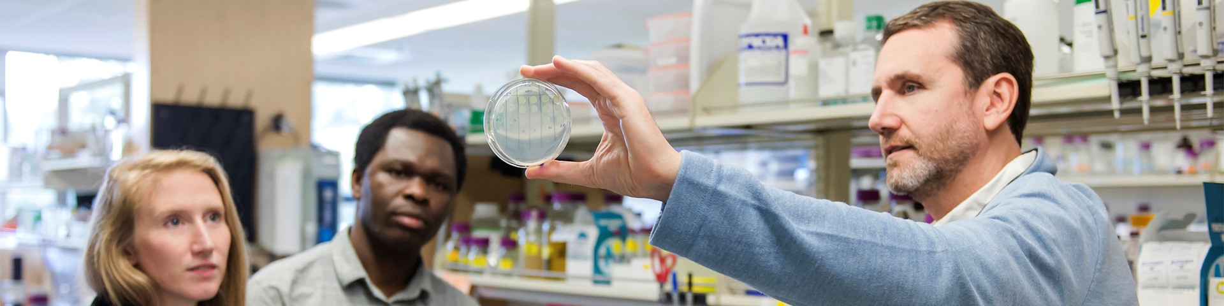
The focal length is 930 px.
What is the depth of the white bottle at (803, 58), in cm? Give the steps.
Endpoints: (805, 22), (803, 102)
Real size ≈ 16.9 cm
Apparent size = sqrt((805 - 803)^2 + (102 - 22)^2) = 80 px
Distance from the camera = focal length * real size / apparent size = 930 * 16.9 / 80 = 196.5 cm
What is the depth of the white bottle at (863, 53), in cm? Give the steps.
Endpoints: (871, 14), (854, 102)
Real size ≈ 17.6 cm
Apparent size = sqrt((871 - 854)^2 + (102 - 14)^2) = 90 px
Distance from the camera = focal length * real size / apparent size = 930 * 17.6 / 90 = 181.9 cm
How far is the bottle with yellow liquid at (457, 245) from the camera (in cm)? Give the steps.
Endpoints: (459, 222), (453, 269)
Real size ≈ 14.8 cm
Apparent size = sqrt((459 - 453)^2 + (269 - 222)^2) = 47 px
Distance from the camera = focal length * real size / apparent size = 930 * 14.8 / 47 = 292.9 cm
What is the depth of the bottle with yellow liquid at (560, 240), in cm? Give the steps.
Endpoints: (568, 191), (559, 277)
Real size ≈ 24.8 cm
Apparent size = sqrt((568 - 559)^2 + (277 - 191)^2) = 86 px
Distance from the camera = focal length * real size / apparent size = 930 * 24.8 / 86 = 268.2 cm
